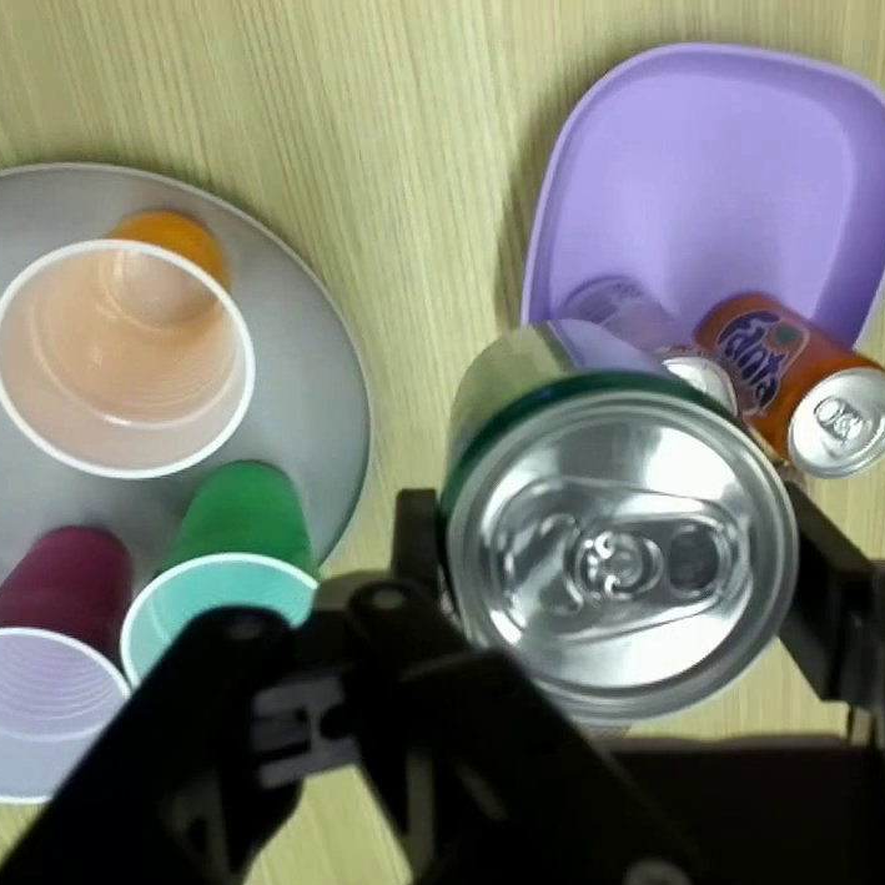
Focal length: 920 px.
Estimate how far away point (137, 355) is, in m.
0.416
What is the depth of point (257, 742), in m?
0.112
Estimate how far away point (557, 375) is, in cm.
16.0
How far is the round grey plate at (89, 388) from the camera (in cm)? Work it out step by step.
Physical span ≈ 19.1 cm
Edges: (53, 163), (113, 532)
Apparent span = √((113 − 53)² + (532 − 163)²) = 374 px
Distance = focal length × physical span ÷ apparent span = 920 × 19.1 ÷ 374 = 47.0 cm
